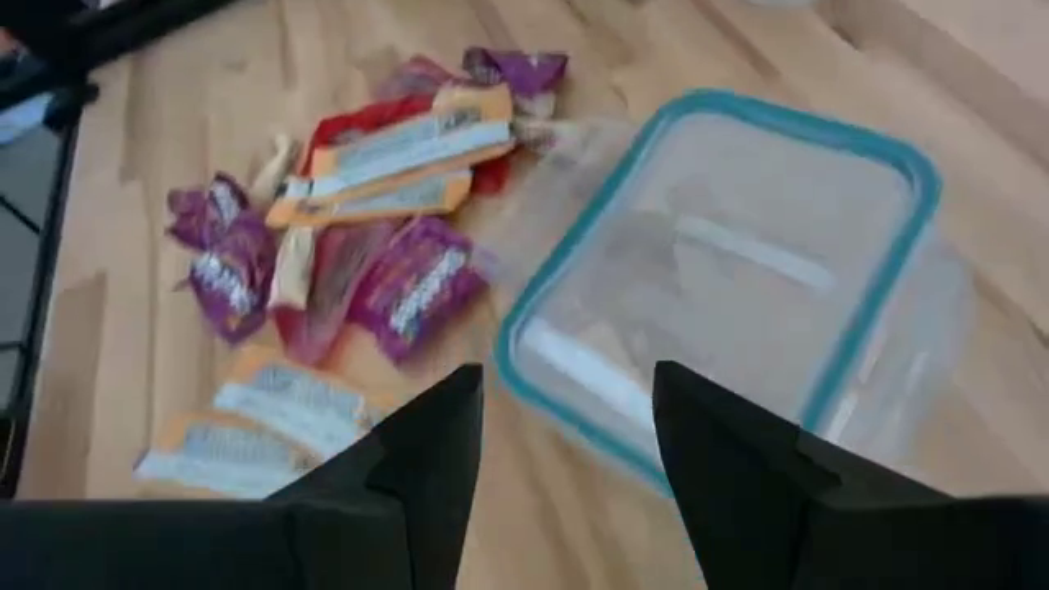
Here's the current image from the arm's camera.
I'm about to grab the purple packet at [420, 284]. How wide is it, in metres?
0.079 metres, roughly.
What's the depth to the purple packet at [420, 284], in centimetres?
Approximately 31.0 centimetres.
